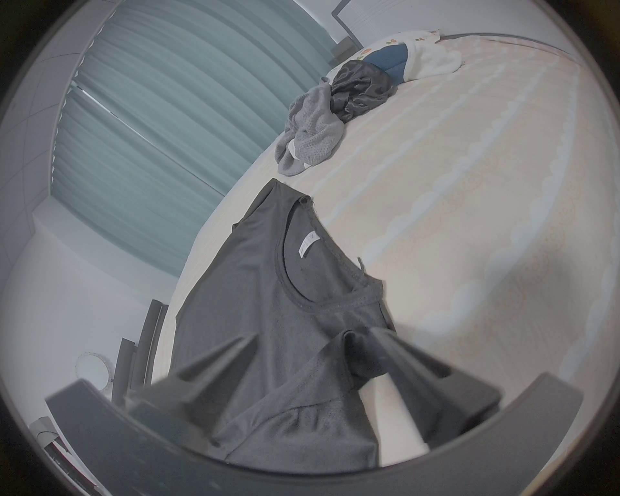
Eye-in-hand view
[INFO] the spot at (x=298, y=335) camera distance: 6 in.
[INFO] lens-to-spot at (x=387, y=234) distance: 5 in.
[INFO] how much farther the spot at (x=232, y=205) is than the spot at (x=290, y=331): 23 in.
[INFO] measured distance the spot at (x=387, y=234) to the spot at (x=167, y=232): 92 in.
